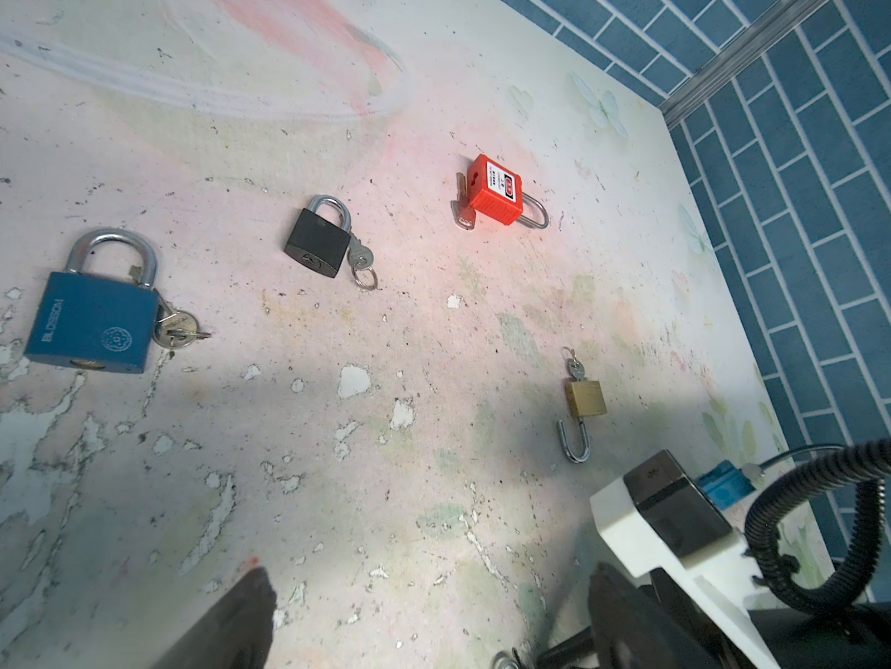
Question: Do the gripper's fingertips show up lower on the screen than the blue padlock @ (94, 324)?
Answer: yes

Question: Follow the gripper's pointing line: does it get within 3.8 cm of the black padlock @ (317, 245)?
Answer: no

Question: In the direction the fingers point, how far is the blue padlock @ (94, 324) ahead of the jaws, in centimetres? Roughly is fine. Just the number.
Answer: 9

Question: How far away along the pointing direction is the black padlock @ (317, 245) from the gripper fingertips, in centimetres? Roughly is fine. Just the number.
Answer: 17

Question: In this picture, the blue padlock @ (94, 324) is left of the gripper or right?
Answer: left

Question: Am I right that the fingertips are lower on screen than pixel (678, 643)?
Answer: no

